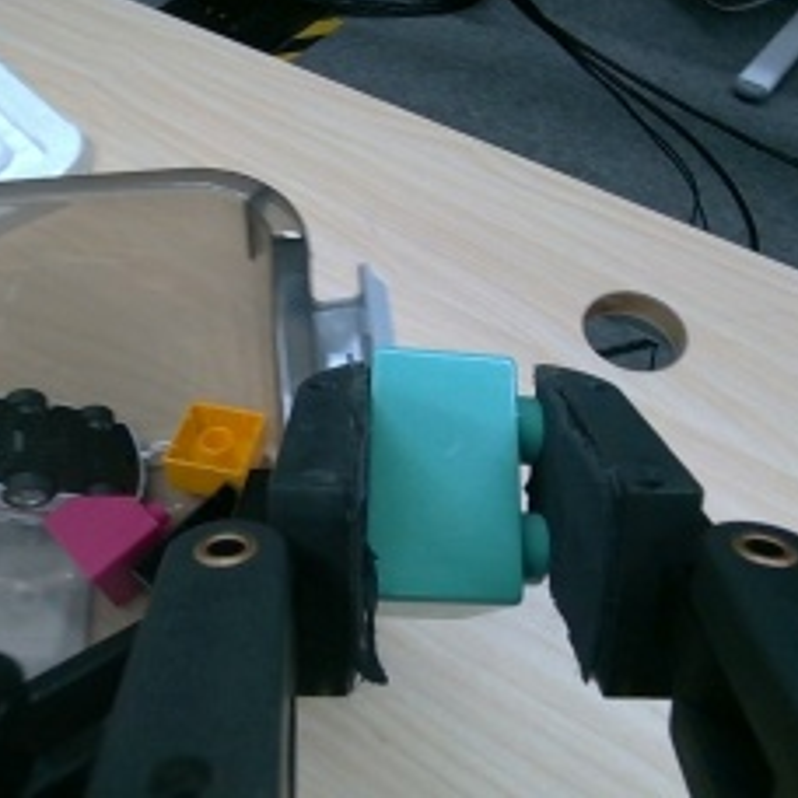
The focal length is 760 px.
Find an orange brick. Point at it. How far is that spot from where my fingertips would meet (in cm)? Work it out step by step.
Where the fingertips would meet: pixel (447, 422), depth ≈ 11.2 cm
Orange brick: pixel (218, 442), depth ≈ 30.3 cm
Forward = object depth − fingertip depth = 30.3 − 11.2 = 19.1 cm
Right of the fingertips ≈ -7.6 cm
Down from the fingertips ≈ 1.9 cm
Straight-line distance = √(forward² + right² + down²) = √(19.1² + (-7.6)² + 1.9²) = 20.6 cm
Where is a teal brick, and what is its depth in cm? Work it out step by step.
Location: (446, 474)
Edges: (456, 351), (456, 614)
Size in the image = 614 − 351 = 263 px
Physical size ≈ 3.5 cm
Depth = focal length × physical size ÷ size in the image = 760 × 3.5 ÷ 263 = 10.1 cm
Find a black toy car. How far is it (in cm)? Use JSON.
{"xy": [43, 442], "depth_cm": 27.7}
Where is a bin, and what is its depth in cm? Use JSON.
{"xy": [271, 250], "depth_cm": 21.8}
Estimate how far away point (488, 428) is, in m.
0.097
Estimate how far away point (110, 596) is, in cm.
27.3
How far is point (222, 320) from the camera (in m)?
0.279
